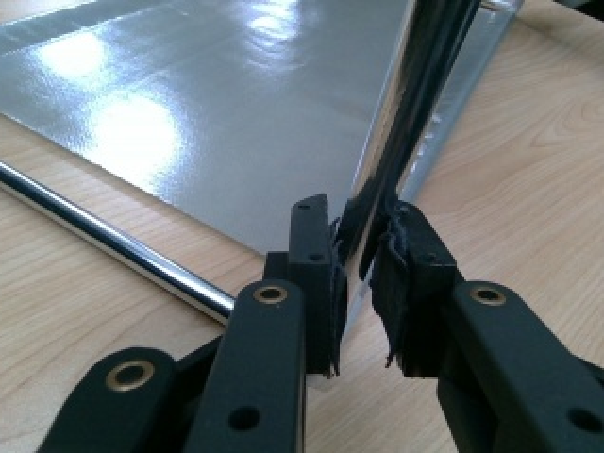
How far apart are the horizontal rod @ (72, 219) and the chrome upright post @ (406, 114) in real space, point to point? They're about 144mm apart.
Length of the straight line joining point (433, 46) and point (327, 295)? It's about 48mm.
Which is the far one, the horizontal rod @ (72, 219) or point (106, 380)? Farther: the horizontal rod @ (72, 219)
What is the distance between the camera and the chrome upright post @ (406, 114)? 75mm, roughly.
Let me know the depth of point (127, 201). I'd say 180mm.
how far is point (391, 174) from point (329, 257) in real life Close to 21mm.
Depth reading at point (391, 174)? Roughly 84mm from the viewpoint.
Is point (327, 295) in front of point (206, 104), as seen from the camera? yes
